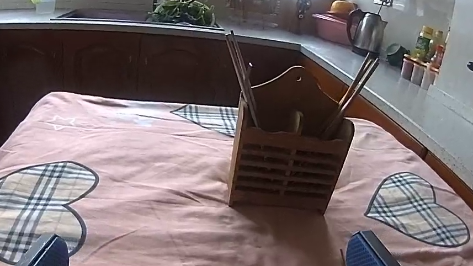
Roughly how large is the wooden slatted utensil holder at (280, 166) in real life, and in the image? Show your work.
Physical size ≈ 18.8 cm
Edges: (284, 206), (303, 68)
Size in pixels = √((303 - 284)² + (206 - 68)²) = 139 px
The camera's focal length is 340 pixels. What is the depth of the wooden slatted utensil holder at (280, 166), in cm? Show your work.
Distance from the camera = focal length × physical size / size in pixels = 340 × 18.8 / 139 = 46.0 cm
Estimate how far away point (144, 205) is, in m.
0.42
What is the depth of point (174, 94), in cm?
153.3
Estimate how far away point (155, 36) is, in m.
1.41
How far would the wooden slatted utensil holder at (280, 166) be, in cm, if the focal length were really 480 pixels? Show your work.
Distance from the camera = focal length × physical size / size in pixels = 480 × 18.8 / 139 = 64.9 cm
